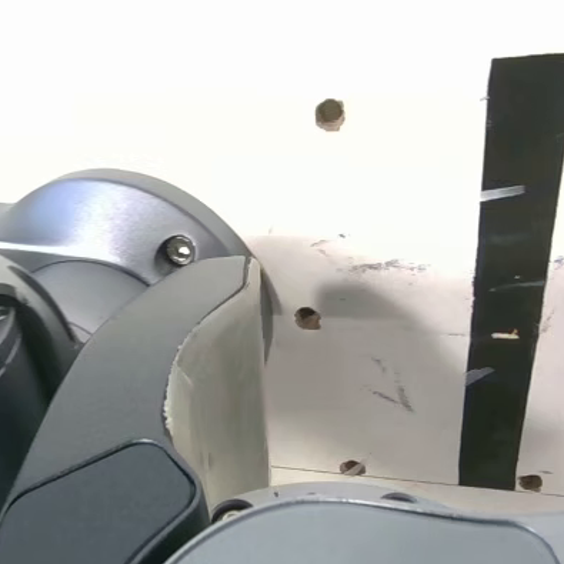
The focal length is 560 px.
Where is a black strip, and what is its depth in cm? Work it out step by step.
Pixel: (519, 264)
Edge pixels: (476, 263), (546, 273)
Apparent size = √((546 - 476)² + (273 - 263)²) = 71 px
Actual size ≈ 2.0 cm
Depth = focal length · actual size / apparent size = 560 · 2.0 / 71 = 15.8 cm
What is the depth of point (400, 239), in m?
0.169
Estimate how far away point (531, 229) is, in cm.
15.8
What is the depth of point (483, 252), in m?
0.165
